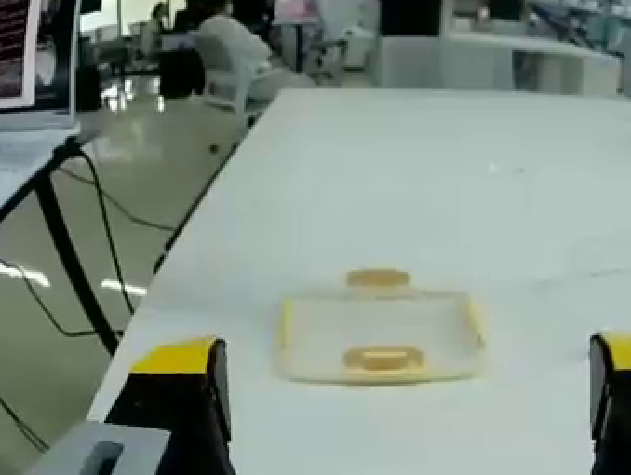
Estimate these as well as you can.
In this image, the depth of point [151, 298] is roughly 39 cm.
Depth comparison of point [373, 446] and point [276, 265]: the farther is point [276, 265].
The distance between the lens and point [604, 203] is 47 cm.
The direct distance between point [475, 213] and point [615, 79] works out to 324 cm.
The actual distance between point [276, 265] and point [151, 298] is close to 14 cm.
